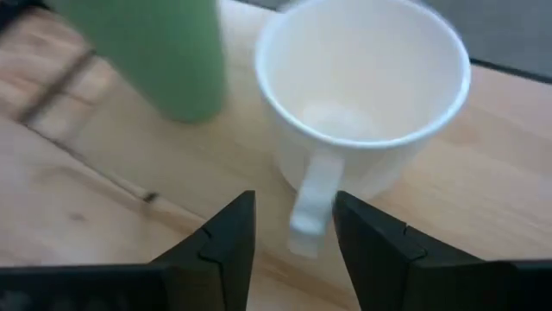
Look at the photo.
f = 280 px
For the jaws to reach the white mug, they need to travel 3.8 cm to the right, 5.0 cm up and 6.8 cm forward.
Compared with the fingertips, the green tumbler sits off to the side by 6.9 cm to the left.
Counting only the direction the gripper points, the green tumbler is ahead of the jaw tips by 5.2 cm.
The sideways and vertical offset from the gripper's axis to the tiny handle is 0.4 cm to the right and 0.3 cm down.
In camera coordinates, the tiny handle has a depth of 10.8 cm.
